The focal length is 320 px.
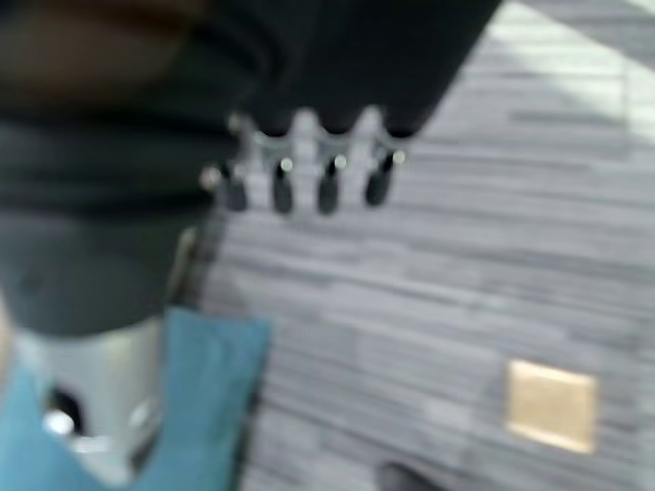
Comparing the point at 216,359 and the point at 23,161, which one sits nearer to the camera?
the point at 23,161

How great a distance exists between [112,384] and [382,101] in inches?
3.93

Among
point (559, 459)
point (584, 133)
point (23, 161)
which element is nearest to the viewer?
point (23, 161)

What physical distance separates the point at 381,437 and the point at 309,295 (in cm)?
27.2

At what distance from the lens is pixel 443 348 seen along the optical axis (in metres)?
0.537

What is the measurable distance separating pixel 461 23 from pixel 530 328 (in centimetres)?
56.3

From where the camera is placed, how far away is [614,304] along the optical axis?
1.570ft

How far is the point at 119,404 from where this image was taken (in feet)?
0.285

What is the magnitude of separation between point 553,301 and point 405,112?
55.8cm

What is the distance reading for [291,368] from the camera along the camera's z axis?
1.975 ft

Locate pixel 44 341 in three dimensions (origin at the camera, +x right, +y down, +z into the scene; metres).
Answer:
(-0.059, 0.018, 0.071)

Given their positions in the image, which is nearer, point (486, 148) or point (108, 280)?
point (108, 280)

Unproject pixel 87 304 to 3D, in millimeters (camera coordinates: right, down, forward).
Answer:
(-47, 9, 68)

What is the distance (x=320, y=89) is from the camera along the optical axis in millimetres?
79

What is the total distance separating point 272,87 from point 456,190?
2.014ft

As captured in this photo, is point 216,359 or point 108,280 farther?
point 216,359

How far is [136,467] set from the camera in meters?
0.105

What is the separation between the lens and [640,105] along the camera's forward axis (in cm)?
54.6

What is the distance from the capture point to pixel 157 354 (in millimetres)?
91

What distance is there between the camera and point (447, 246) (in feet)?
1.924

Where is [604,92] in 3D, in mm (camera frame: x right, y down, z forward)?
(523, -302, 573)

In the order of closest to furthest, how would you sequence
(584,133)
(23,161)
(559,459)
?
(23,161)
(559,459)
(584,133)

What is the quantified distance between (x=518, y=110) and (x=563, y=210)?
215 millimetres
